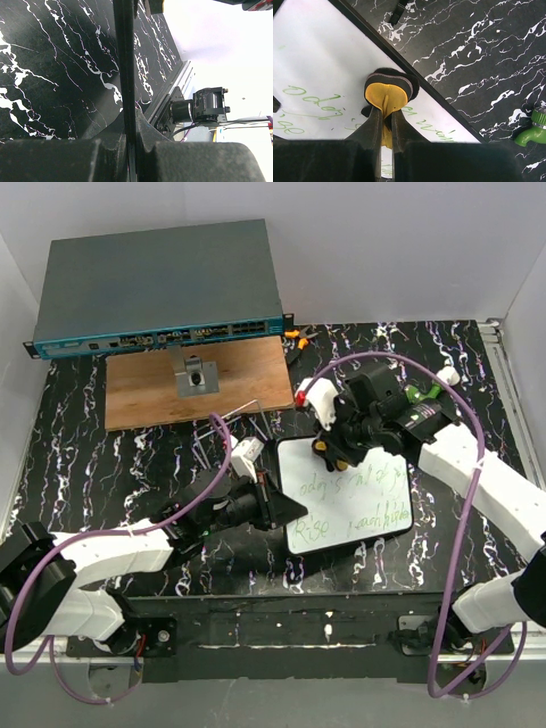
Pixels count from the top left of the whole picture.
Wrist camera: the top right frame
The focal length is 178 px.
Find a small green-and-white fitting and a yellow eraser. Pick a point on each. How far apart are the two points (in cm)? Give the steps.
Small green-and-white fitting: pixel (539, 133), depth ≈ 33.5 cm
Yellow eraser: pixel (387, 93), depth ≈ 12.2 cm
Difference across the image ≈ 30.0 cm
Depth difference = 33.5 - 12.2 = 21.3 cm
Total distance = sqrt(difference across the image^2 + depth difference^2) = sqrt(30.0^2 + 21.3^2) = 36.8 cm
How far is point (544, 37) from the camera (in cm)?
33.2
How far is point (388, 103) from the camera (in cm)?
12.4
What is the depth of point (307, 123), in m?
0.198
